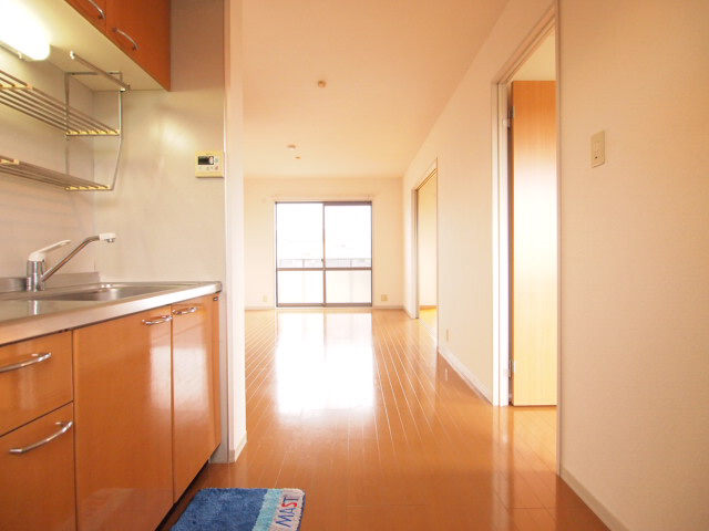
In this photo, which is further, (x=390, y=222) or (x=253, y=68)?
(x=390, y=222)

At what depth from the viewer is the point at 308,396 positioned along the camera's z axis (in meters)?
2.53

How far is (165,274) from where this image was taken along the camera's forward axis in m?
1.69

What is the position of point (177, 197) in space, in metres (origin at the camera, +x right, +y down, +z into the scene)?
(-0.90, -0.35, 1.70)

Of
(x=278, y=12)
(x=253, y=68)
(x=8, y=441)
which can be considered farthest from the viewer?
(x=253, y=68)

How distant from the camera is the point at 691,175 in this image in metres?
0.94

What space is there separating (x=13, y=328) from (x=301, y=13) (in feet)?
7.79

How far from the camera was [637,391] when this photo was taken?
1134 mm

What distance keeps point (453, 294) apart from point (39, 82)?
3.18 meters

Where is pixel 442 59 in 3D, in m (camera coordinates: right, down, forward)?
(0.71, -1.67, 2.68)

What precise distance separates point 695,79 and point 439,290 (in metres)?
3.06

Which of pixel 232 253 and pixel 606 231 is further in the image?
pixel 232 253

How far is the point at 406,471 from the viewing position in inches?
63.6

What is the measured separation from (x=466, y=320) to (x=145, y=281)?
2.40 metres

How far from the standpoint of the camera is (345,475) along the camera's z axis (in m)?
1.60

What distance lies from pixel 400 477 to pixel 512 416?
3.42ft

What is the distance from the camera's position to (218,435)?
163 centimetres

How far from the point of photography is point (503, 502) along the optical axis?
55.6 inches

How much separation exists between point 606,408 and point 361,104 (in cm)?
327

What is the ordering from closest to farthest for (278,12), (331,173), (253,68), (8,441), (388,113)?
(8,441)
(278,12)
(253,68)
(388,113)
(331,173)

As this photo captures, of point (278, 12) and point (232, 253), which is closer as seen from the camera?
point (232, 253)

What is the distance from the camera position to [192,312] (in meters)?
1.38

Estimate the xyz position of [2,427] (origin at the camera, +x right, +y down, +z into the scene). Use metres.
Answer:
(-0.64, 0.30, 0.61)
